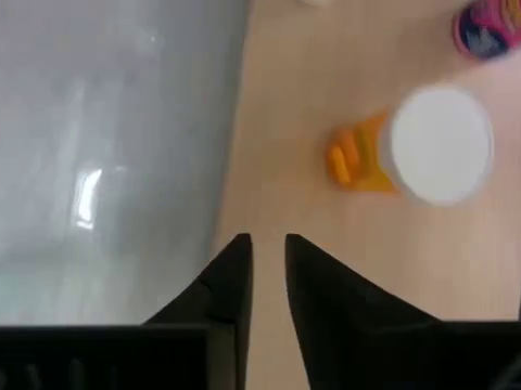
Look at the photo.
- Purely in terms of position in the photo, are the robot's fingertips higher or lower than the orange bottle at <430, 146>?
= lower
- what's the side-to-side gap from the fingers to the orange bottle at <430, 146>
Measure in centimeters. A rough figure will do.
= right 6
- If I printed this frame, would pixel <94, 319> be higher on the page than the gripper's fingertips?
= no
